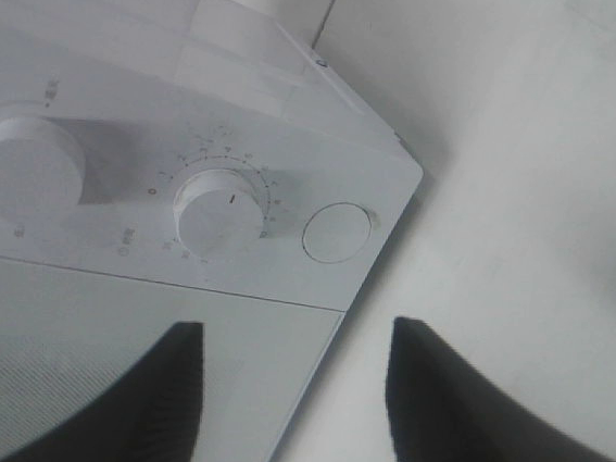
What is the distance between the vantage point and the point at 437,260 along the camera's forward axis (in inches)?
10.39

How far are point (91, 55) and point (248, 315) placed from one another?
0.474ft

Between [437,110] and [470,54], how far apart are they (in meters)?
0.032

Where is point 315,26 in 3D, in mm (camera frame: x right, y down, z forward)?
(6, -174, 459)

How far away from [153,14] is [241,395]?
0.214 metres

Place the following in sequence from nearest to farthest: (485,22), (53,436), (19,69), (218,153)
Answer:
(53,436) < (19,69) < (218,153) < (485,22)

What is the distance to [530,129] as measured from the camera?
0.751ft

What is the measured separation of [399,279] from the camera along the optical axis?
0.940 feet

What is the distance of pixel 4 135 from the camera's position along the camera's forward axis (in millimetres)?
187

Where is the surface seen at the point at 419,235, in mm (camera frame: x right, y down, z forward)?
(57, 2, 280)

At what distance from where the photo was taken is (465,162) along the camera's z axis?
26.1 centimetres

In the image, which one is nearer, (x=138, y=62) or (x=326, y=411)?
(x=138, y=62)

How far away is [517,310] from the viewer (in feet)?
0.698

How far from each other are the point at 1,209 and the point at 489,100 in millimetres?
212

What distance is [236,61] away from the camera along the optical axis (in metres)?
0.276

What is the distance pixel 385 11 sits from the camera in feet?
1.196

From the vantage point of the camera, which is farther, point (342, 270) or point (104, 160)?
point (342, 270)
